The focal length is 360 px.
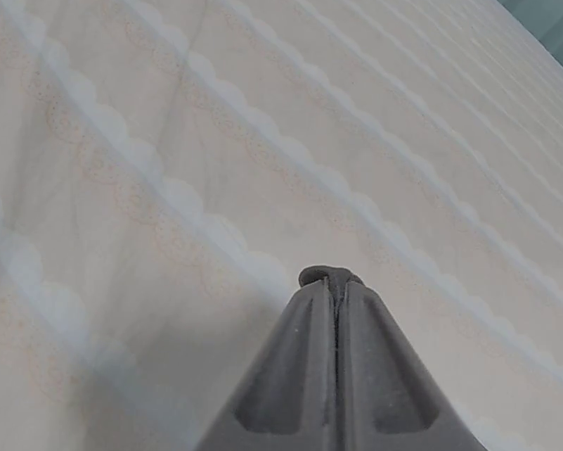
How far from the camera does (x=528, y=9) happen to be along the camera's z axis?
955mm

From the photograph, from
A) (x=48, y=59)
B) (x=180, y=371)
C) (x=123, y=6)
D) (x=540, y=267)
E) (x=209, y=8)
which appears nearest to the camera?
(x=180, y=371)

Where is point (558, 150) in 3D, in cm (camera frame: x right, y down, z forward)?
(41.4, -8.7, 44.9)

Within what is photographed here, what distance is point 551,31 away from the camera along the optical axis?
3.151 feet

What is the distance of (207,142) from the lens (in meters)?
0.206

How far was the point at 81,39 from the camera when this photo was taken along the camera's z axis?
19.1 cm

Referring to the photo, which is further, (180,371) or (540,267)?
(540,267)

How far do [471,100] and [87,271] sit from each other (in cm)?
41.5

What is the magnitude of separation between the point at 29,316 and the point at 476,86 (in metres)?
0.492

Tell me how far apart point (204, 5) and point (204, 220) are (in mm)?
176

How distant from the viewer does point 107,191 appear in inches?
6.74

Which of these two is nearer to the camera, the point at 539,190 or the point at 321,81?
the point at 321,81

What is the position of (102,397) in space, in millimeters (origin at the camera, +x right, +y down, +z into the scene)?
(-70, 70, 141)

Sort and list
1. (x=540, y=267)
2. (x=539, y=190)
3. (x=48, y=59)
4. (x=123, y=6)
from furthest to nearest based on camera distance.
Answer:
(x=539, y=190)
(x=540, y=267)
(x=123, y=6)
(x=48, y=59)

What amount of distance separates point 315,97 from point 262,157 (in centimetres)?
7.8

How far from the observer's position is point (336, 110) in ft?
0.866

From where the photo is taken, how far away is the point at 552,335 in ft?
0.868

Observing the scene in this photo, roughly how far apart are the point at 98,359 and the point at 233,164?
4.65 inches

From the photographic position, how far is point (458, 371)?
0.704ft

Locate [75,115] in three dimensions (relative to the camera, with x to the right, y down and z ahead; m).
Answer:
(-0.109, -0.050, 0.176)

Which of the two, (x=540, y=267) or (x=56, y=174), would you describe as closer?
(x=56, y=174)

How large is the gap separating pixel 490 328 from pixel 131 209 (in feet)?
0.786

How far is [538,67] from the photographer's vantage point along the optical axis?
2.071ft
